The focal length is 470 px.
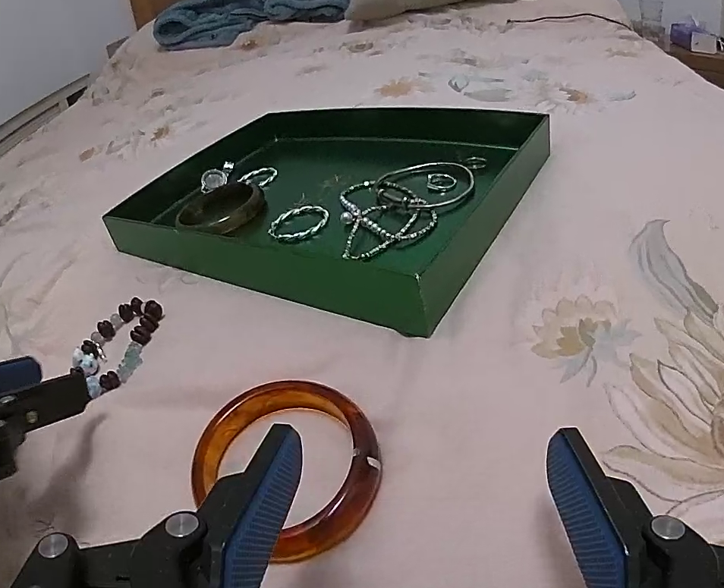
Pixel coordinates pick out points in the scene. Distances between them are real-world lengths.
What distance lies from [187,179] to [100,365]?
22.4cm

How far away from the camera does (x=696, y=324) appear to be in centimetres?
16.8

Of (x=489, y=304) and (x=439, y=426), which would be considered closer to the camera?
(x=439, y=426)

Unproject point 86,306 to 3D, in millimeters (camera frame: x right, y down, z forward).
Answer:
(-200, 7, 296)

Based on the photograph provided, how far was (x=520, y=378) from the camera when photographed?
17.6 centimetres

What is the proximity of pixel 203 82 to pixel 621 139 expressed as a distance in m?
0.93

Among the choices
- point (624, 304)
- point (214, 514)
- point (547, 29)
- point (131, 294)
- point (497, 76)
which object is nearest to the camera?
point (214, 514)

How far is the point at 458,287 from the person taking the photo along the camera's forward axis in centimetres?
22.1

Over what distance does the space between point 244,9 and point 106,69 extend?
1.907ft

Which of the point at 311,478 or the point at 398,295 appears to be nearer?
the point at 311,478

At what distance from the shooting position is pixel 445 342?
201 mm

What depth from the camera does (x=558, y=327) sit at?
0.19 m

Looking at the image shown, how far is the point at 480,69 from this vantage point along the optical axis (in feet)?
1.90

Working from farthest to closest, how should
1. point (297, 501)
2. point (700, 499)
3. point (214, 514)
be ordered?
point (297, 501)
point (700, 499)
point (214, 514)

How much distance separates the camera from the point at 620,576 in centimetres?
5.9

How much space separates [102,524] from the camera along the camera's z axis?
0.532ft

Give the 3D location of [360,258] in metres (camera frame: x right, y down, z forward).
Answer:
(-0.001, -0.020, 0.262)

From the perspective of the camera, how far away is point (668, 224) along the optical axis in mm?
227

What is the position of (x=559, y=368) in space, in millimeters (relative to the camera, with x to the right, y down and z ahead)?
(78, 30, 173)

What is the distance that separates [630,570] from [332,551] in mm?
106

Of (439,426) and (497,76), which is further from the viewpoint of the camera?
(497,76)
